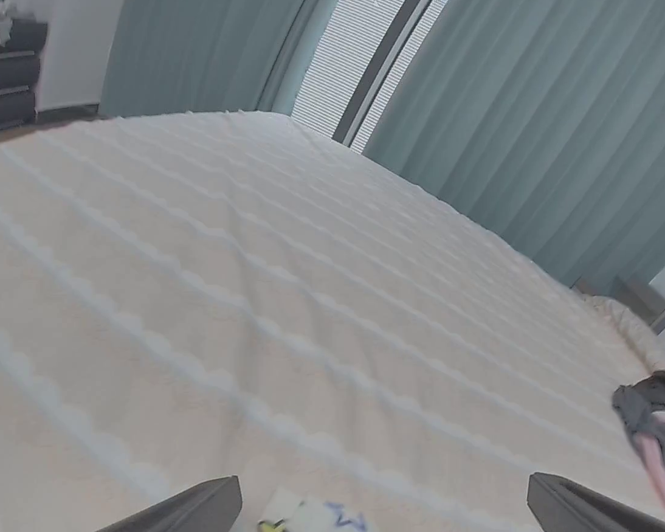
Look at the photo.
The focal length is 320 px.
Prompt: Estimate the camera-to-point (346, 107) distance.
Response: 1.53 meters

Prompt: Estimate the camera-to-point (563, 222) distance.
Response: 1.30 meters

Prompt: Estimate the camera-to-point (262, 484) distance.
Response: 0.16 meters

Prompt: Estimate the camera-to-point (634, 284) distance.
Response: 1.27 meters

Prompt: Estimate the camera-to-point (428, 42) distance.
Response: 1.22 meters

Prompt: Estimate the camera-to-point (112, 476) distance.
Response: 0.13 meters

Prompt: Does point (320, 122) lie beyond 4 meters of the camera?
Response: no

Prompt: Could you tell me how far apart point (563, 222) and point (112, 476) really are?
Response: 1.74 meters

